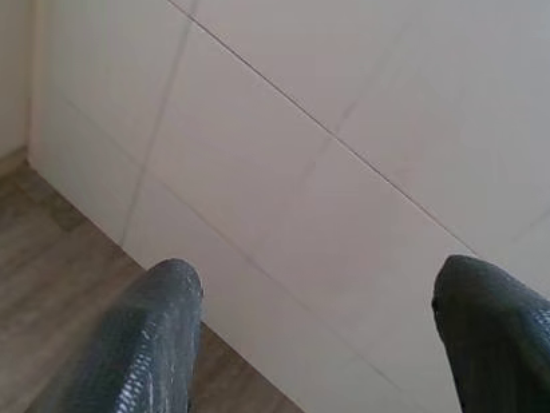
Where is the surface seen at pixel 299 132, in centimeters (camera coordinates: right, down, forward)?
(2.5, -7.7, 58.0)

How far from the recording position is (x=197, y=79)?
24.67 inches

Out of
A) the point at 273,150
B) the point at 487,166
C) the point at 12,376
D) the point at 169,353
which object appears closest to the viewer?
the point at 169,353

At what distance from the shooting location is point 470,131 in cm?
47.3

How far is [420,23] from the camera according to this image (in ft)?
1.480

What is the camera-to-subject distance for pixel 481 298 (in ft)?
0.264

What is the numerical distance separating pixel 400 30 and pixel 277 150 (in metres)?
0.198

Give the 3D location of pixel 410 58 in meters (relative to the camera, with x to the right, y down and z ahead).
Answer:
(0.115, -0.126, 0.471)

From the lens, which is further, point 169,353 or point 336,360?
point 336,360

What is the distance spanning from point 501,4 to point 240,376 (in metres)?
0.655

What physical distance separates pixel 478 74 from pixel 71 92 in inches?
22.30

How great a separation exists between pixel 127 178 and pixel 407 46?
19.00 inches

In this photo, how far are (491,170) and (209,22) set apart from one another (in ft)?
1.046

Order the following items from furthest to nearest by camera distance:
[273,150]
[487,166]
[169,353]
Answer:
[273,150] > [487,166] > [169,353]

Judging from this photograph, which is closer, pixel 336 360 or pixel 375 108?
pixel 375 108

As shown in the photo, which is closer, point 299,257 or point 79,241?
point 299,257

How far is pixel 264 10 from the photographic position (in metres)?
0.531

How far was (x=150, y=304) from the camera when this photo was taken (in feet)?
0.246

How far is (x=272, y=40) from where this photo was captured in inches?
21.40

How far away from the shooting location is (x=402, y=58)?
475 millimetres

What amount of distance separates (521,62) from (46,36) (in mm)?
606

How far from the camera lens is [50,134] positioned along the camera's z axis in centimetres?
85.9

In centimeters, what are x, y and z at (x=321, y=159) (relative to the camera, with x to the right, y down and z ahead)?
(4.9, -4.9, 58.2)
